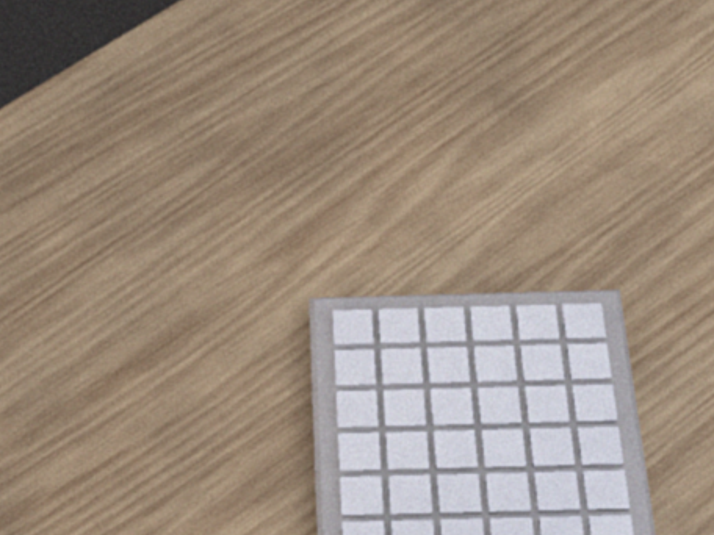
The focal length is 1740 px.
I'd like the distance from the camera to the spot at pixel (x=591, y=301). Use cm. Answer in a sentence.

The z-distance from the camera to the spot at pixel (x=591, y=301) is 73.2cm.

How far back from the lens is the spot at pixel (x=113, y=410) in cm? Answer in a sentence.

The spot at pixel (x=113, y=410) has a depth from the camera of 71.6cm.

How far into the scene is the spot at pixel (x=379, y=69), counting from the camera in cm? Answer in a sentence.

The spot at pixel (x=379, y=69) lies at roughly 81.3cm from the camera.

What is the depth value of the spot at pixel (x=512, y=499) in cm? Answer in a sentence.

Measured from the camera, the spot at pixel (x=512, y=499) is 68.0cm away.

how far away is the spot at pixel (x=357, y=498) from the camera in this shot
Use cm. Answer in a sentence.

From the viewpoint of this photo, the spot at pixel (x=357, y=498) is 67.9cm away.

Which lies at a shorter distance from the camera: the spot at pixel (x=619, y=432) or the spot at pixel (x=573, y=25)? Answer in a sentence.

Comparing the spot at pixel (x=619, y=432) with the spot at pixel (x=573, y=25), the nearer to the camera is the spot at pixel (x=619, y=432).

